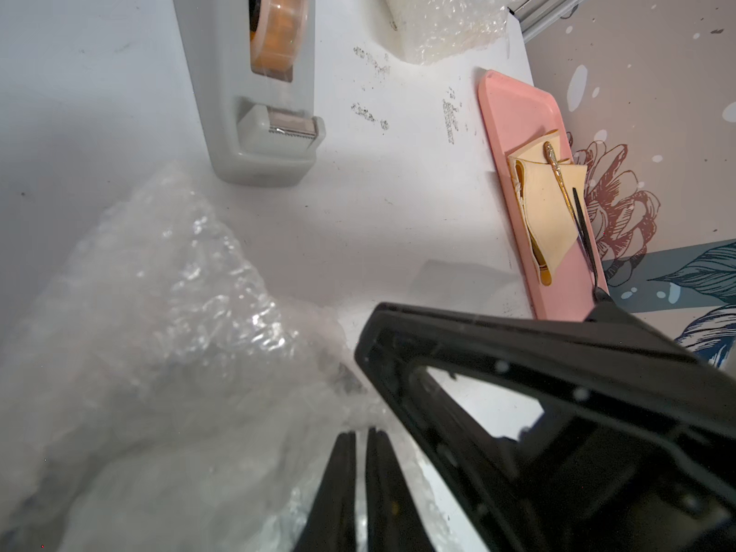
Question: The surface at <360, 33> vs the surface at <284, 154>: is the first one farther from the camera?
Answer: Yep

Question: I want to know how far the surface at <575, 332> is from the surface at <445, 250>.
Answer: About 0.198 metres

Question: Is the surface at <680, 114> located more distant from the camera compared to the surface at <445, 250>?
Answer: Yep

Question: I'd like to know which is nearer the camera: the surface at <575, 332> or the surface at <470, 198>.
Answer: The surface at <575, 332>

